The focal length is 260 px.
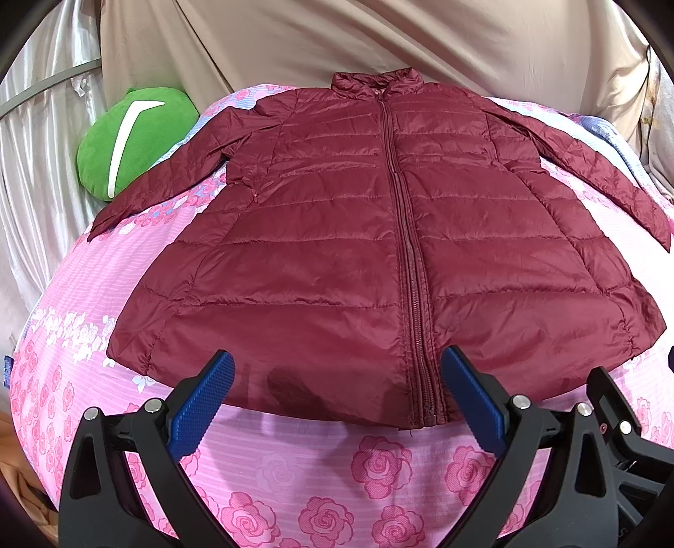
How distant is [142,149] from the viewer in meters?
0.46

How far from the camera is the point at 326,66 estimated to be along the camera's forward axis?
481 millimetres

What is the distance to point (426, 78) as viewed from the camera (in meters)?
0.47

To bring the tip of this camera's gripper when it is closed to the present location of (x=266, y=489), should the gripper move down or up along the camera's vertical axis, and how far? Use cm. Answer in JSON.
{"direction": "down", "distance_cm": 9.3}

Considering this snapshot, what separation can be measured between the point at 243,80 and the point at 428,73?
1.570 ft

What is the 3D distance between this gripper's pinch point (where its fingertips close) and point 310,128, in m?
0.39

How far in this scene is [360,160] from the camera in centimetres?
30.3

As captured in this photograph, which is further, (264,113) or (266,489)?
(264,113)

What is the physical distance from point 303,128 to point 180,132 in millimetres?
385

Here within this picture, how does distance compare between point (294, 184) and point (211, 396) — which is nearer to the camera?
point (211, 396)

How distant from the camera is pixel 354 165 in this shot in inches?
11.80

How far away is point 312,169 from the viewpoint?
1.004 ft

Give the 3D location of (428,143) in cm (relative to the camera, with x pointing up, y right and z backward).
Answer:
(17.4, 12.2, -29.7)

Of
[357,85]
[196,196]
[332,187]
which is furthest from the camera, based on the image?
[357,85]

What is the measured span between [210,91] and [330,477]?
0.83 m

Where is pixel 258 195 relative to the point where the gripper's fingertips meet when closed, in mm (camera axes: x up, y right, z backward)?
(131, -93, -162)

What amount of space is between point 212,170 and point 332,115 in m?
0.24

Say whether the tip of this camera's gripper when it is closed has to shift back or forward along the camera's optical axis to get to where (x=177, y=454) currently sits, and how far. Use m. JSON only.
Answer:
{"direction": "back", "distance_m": 0.077}

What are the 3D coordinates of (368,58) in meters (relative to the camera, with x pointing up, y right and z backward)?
(0.513, 0.078, -0.451)

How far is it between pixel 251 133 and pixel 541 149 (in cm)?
50.4

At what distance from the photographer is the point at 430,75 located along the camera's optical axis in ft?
1.51

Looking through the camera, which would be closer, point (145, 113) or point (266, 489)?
point (266, 489)

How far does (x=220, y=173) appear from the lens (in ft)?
1.26

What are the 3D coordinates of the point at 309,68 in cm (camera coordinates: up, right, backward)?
(51.2, -6.5, -48.9)

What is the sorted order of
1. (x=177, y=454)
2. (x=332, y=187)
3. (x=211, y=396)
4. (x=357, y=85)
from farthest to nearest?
(x=357, y=85) > (x=332, y=187) > (x=211, y=396) > (x=177, y=454)

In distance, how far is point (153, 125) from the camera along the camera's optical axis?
1.506ft

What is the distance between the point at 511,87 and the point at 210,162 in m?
0.73
